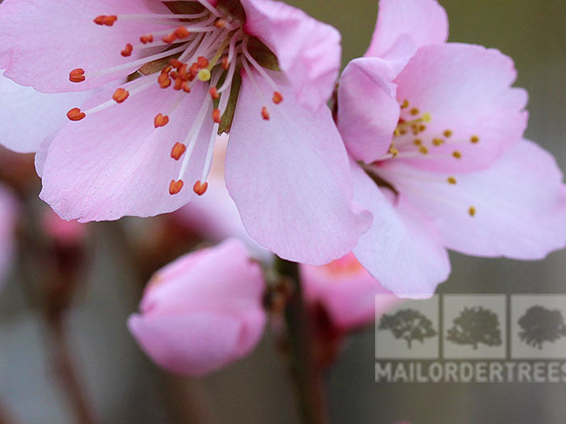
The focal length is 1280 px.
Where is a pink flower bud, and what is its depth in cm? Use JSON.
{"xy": [201, 311], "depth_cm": 12.8}
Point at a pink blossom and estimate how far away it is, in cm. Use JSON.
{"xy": [177, 95], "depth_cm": 12.3}
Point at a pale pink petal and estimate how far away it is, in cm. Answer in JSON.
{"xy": [498, 204], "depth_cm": 12.5}
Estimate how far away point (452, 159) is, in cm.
12.9
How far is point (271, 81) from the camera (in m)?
0.118
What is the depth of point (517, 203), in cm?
12.5
